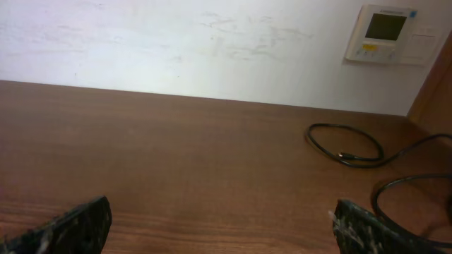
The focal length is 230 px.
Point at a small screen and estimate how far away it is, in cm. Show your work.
Location: (385, 32)
Opposite edges: (369, 24), (401, 28)
Size in the image = √((401 - 369)² + (28 - 24)²) = 32 px
Physical size ≈ 7.9 cm
Distance from the camera = focal length × physical size / size in the image = 230 × 7.9 / 32 = 56.8 cm
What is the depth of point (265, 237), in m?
0.275
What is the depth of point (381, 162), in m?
0.443
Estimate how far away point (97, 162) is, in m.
0.359
